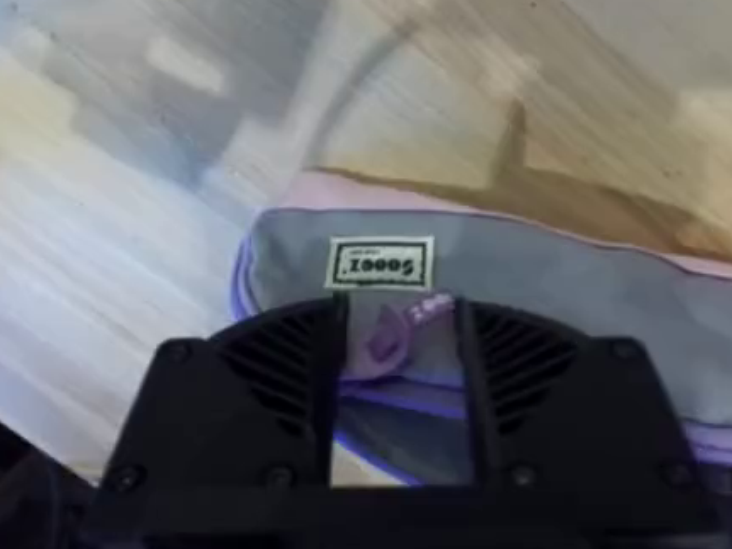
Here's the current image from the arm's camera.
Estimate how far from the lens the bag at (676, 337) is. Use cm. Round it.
roughly 20 cm
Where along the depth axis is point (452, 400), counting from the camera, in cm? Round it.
roughly 19 cm
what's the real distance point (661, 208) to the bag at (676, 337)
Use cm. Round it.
roughly 6 cm
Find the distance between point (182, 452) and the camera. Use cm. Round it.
roughly 12 cm
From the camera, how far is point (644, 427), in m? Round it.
roughly 0.12 m
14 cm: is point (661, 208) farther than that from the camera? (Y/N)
Y
